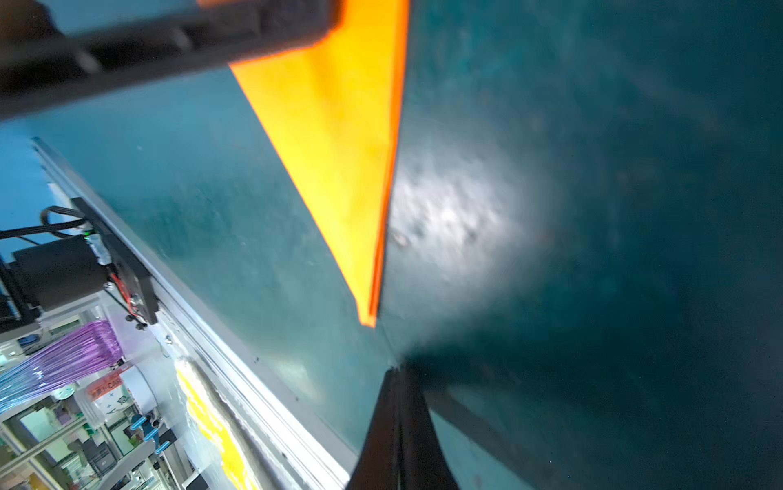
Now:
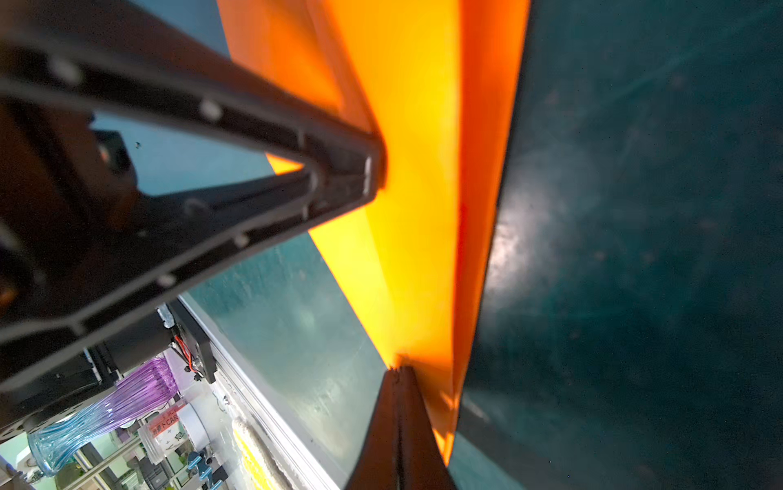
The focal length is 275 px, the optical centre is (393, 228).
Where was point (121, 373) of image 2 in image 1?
[45, 310]
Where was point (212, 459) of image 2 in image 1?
[159, 423]
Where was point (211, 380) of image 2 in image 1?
[152, 321]
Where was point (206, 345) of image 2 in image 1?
[147, 281]
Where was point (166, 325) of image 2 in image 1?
[101, 261]
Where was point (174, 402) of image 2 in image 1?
[117, 366]
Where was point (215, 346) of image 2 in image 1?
[159, 283]
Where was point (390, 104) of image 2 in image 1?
out of view
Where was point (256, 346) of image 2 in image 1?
[195, 258]
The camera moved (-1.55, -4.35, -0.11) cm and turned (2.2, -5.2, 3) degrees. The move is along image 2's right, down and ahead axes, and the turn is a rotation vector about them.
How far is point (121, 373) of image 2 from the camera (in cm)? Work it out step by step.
Match in image 1: (45, 310)
Lens distortion: small, but non-square pixels can throw off triangulation
Estimated depth ≈ 28.8 cm
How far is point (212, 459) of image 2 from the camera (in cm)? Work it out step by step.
Match in image 1: (159, 423)
Lens distortion: small, but non-square pixels can throw off triangulation
Estimated depth ≈ 57.4 cm
